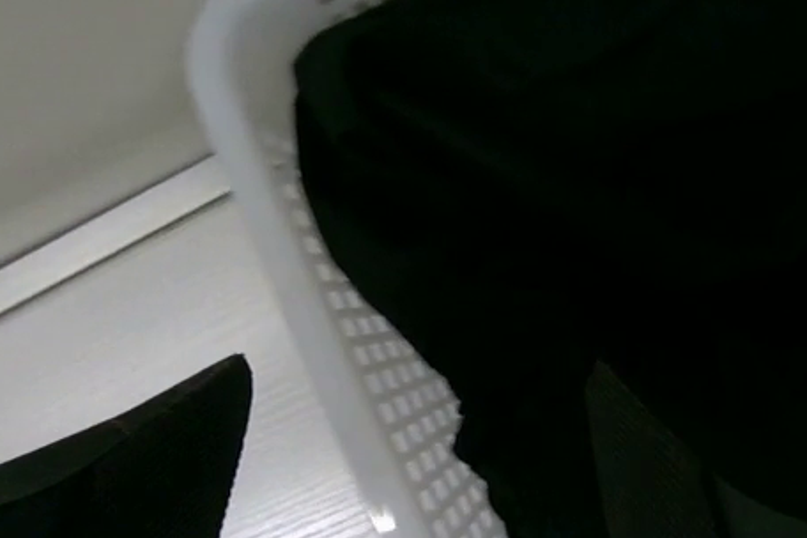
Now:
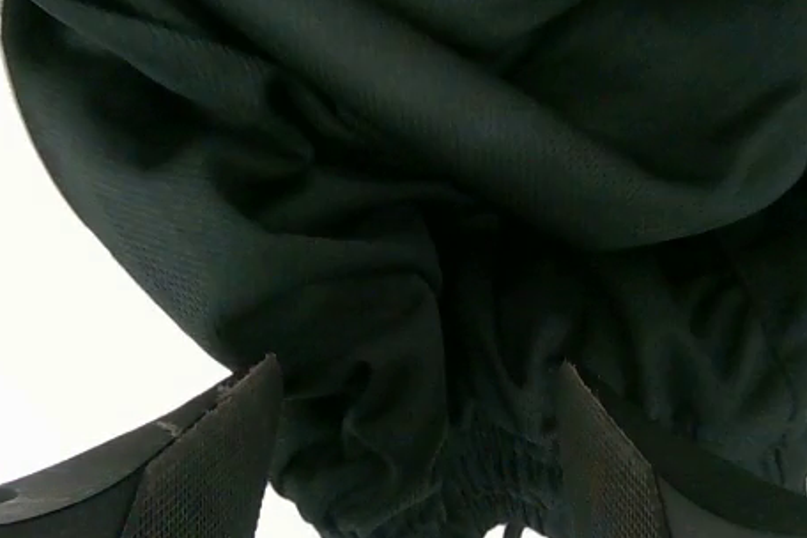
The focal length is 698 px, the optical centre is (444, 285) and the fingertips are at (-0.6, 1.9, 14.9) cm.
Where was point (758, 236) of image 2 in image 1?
[800, 279]
